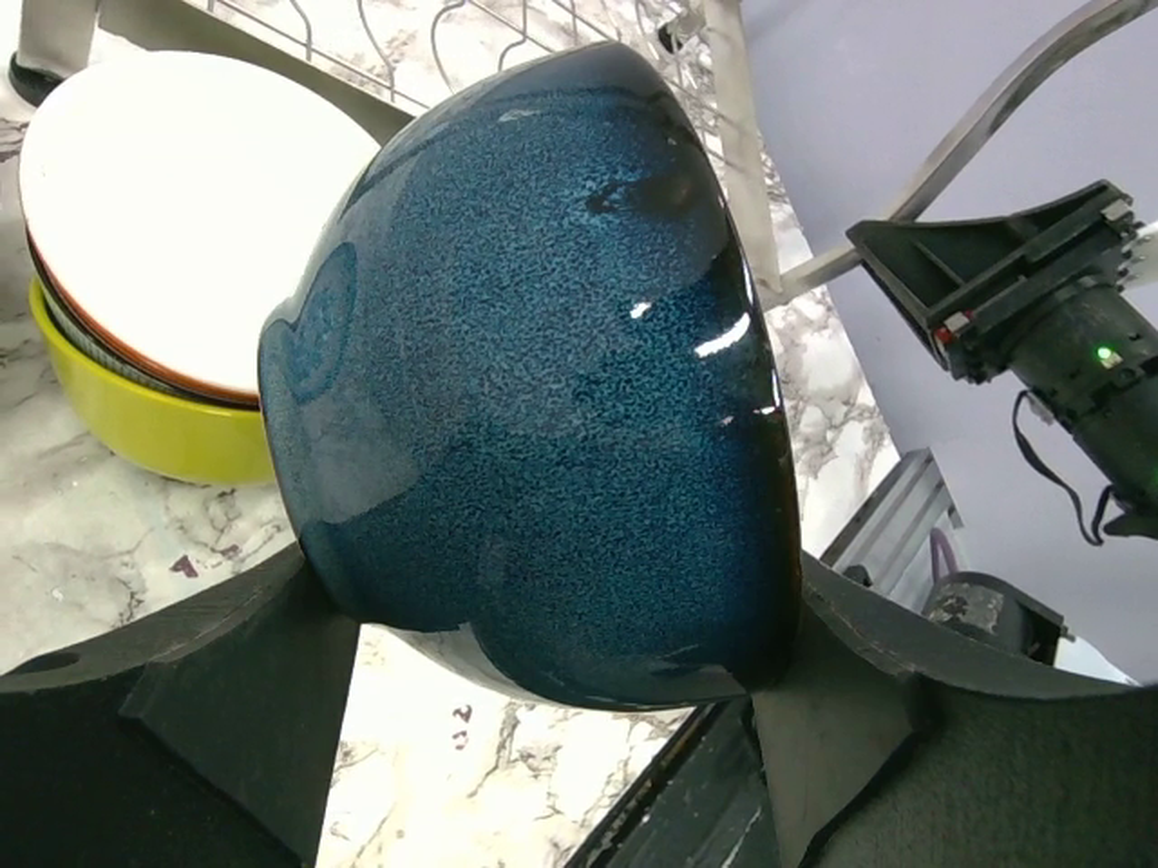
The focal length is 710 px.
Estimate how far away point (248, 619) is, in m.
0.091
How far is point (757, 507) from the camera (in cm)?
8.8
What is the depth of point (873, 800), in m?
0.076
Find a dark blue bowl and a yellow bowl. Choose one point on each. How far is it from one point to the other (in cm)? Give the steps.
Dark blue bowl: pixel (525, 407), depth ≈ 8.6 cm
Yellow bowl: pixel (178, 438), depth ≈ 20.9 cm
Offset across the image ≈ 11.4 cm
Depth offset = 20.9 − 8.6 = 12.3 cm
Distance = √(offset across the image² + depth offset²) = √(11.4² + 12.3²) = 16.8 cm
